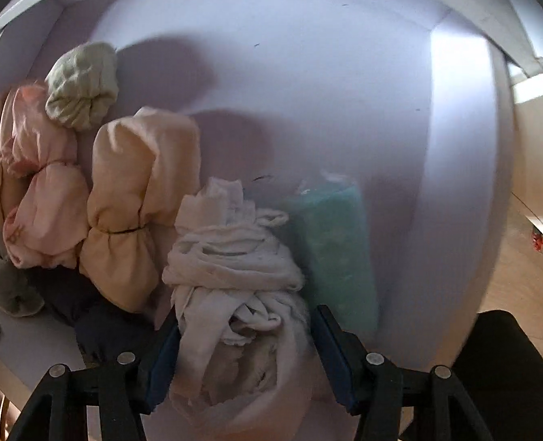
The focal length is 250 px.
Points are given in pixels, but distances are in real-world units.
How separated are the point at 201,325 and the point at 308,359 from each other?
0.148ft

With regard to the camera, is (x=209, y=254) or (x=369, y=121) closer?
(x=209, y=254)

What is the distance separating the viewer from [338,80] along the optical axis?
14.6cm

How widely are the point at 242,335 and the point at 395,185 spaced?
0.126 m

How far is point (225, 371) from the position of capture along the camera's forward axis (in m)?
0.085

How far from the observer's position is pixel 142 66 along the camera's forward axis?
152mm

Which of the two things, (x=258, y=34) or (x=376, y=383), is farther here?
(x=258, y=34)

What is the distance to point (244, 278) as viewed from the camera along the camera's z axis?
91mm

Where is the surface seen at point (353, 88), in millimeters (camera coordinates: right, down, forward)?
(56, -89, 145)

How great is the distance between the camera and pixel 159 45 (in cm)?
15.0

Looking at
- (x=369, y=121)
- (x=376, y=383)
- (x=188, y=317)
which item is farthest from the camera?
(x=369, y=121)

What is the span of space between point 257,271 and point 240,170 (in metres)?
0.077

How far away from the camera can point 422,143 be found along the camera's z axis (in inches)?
5.67

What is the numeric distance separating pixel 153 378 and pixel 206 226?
0.201ft

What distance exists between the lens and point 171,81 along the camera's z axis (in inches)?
5.94

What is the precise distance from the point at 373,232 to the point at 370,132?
0.063 m

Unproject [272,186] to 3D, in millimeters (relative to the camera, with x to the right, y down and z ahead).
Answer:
(0, -20, 150)

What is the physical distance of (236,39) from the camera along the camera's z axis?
5.80 inches

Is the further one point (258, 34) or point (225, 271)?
point (258, 34)

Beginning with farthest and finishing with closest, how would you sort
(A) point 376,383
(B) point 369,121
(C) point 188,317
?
(B) point 369,121, (C) point 188,317, (A) point 376,383

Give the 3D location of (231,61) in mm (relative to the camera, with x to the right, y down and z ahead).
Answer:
(-25, -112, 148)

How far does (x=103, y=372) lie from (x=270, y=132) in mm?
148

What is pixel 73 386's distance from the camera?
45 mm
